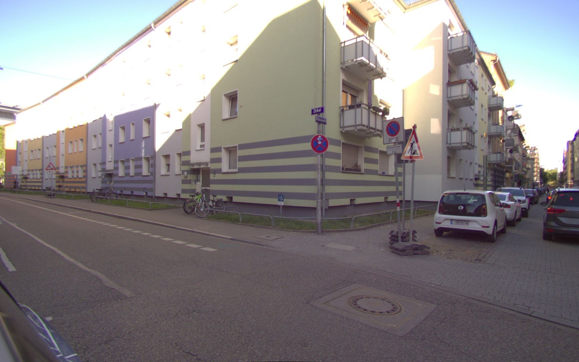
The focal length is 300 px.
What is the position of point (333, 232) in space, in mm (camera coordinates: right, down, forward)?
(1559, 1621, 9621)

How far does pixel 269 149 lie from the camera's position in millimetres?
13442

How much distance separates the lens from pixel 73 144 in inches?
1329

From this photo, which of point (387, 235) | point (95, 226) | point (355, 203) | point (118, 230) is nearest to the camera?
point (387, 235)

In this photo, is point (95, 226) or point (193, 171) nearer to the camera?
point (95, 226)

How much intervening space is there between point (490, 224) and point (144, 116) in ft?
72.0

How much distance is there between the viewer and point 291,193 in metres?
12.5

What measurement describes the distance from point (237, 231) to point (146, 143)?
48.1 feet

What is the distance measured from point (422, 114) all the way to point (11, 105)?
3936 inches

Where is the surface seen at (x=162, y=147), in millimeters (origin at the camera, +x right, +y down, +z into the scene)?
(-8216, -2110, 20198)

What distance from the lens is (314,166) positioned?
465 inches

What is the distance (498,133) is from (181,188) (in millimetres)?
29930

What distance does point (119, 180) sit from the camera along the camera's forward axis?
25167 mm

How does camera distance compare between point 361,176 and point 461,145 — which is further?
point 461,145

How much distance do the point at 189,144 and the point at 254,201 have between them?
6.48 metres

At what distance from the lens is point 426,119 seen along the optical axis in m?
17.9

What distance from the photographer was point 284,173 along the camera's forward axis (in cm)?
1283

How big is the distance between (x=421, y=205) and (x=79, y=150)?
3414 cm

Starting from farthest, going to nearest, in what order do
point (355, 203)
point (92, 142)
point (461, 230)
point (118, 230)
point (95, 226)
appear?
1. point (92, 142)
2. point (355, 203)
3. point (95, 226)
4. point (118, 230)
5. point (461, 230)

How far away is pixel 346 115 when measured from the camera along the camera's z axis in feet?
42.5

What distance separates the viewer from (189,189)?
58.7 feet

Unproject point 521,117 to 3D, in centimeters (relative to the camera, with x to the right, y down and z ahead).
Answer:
(3959, -1024, 5044)
